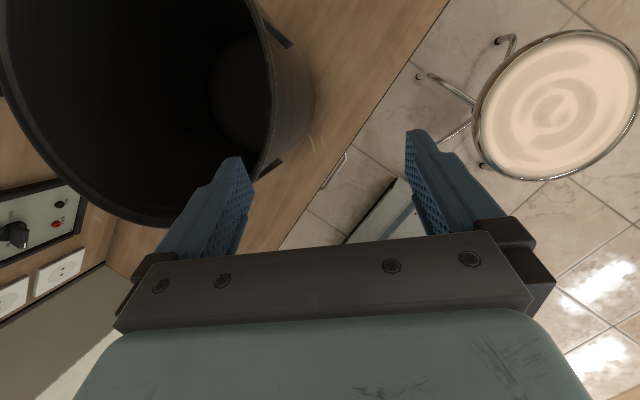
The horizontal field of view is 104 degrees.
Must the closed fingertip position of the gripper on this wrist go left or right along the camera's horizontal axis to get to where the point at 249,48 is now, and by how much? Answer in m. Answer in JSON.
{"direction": "left", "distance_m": 0.118}

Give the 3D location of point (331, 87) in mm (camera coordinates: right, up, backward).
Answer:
(19, 186, -417)

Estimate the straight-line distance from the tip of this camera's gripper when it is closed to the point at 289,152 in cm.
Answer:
32.8

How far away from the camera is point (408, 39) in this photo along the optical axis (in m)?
0.376

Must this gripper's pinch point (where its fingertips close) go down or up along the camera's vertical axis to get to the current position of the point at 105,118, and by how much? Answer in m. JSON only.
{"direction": "up", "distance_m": 0.071}

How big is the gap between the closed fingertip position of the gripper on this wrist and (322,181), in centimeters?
32.4

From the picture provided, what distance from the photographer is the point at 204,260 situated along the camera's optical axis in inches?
2.86

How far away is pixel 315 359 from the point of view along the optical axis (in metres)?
0.047

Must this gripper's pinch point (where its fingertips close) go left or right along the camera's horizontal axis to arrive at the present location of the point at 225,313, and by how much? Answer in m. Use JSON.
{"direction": "left", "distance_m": 0.024}

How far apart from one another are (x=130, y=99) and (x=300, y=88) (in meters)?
0.215

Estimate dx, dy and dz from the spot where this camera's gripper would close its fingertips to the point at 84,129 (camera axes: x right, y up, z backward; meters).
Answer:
(-0.248, 0.052, -0.111)

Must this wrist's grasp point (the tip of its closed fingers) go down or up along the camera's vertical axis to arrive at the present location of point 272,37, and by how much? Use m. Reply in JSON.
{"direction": "up", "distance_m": 0.107}

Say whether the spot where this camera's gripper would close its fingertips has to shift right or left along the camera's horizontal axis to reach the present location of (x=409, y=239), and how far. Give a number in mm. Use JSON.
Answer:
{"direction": "right", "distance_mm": 21}

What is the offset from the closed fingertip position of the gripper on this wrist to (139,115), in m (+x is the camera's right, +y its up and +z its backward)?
(-0.234, 0.087, -0.172)

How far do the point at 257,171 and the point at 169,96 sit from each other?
0.905 feet

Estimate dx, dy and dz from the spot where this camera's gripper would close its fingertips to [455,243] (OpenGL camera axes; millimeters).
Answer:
(31, -32, 90)

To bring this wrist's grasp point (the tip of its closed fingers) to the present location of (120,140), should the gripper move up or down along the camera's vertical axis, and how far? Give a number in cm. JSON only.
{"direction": "up", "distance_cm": 4.8}

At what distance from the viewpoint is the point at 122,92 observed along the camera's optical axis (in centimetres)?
30.4

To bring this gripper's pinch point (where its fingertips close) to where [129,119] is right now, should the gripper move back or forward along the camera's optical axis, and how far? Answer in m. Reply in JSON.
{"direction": "forward", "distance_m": 0.159}

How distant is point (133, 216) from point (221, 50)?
32.1 cm
